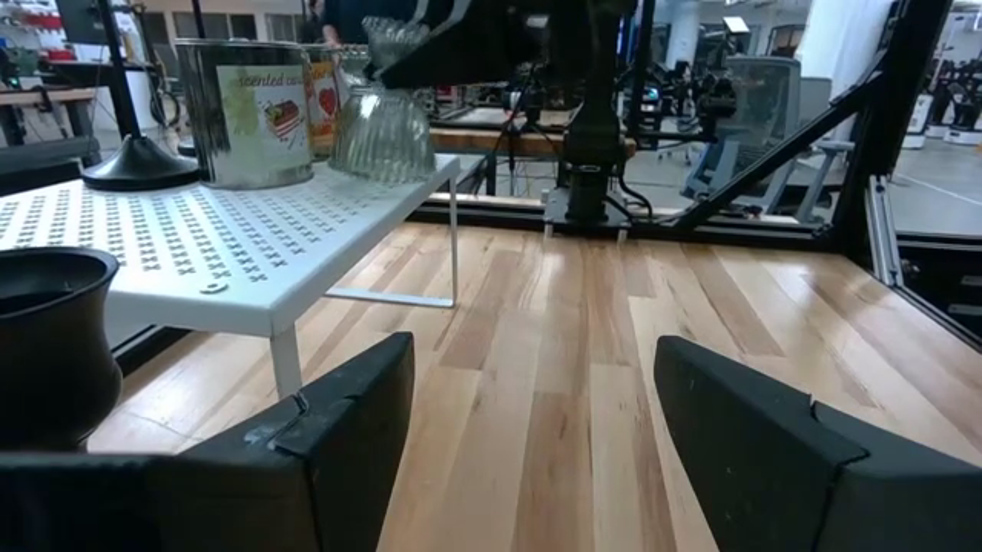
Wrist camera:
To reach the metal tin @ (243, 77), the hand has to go left.
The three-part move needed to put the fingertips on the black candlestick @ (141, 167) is 261 mm left, 11 mm up and 256 mm forward.
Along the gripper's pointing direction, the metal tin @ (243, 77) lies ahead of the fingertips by 249 mm.
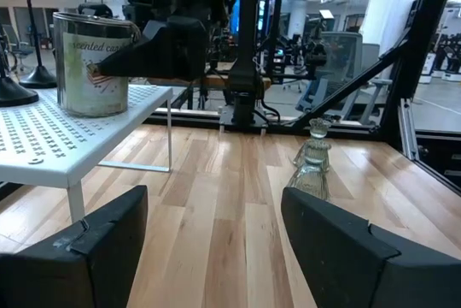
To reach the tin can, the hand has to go left.
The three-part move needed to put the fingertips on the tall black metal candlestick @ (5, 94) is 251 mm left, 10 mm up and 260 mm forward.
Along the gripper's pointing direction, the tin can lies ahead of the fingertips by 187 mm.
